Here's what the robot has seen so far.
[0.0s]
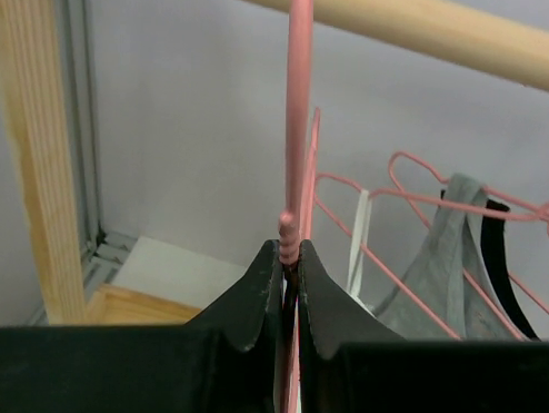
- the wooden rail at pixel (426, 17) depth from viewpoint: 21.1 cm
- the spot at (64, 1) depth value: 49.2 cm
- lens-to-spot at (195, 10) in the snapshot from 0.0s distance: 49.6 cm
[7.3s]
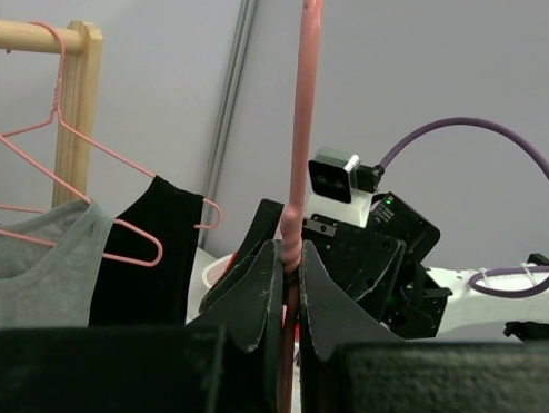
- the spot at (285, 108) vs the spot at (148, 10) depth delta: 21.9 cm
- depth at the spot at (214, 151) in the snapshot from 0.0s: 62.7 cm
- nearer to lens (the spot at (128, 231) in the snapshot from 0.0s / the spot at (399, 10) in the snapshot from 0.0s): the spot at (399, 10) in the snapshot from 0.0s
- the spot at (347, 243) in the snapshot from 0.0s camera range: 69.3 cm
